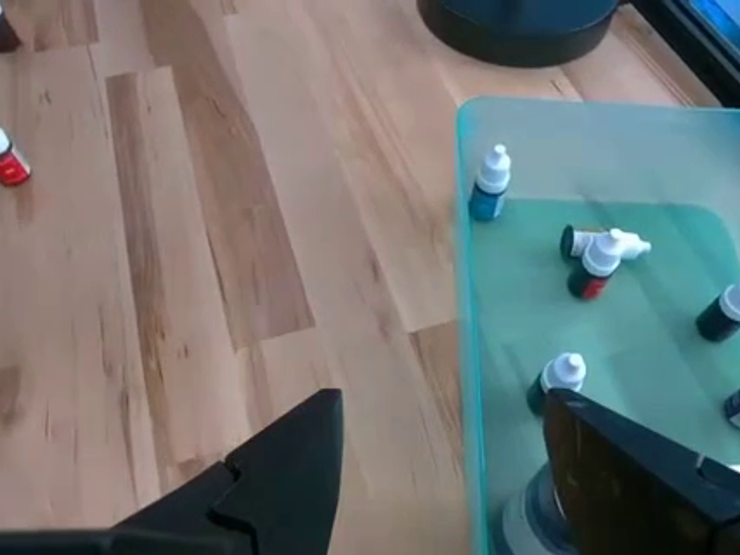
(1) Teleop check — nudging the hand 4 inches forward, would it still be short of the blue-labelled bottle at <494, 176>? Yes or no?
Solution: yes
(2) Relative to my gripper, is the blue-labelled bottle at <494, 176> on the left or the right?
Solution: right
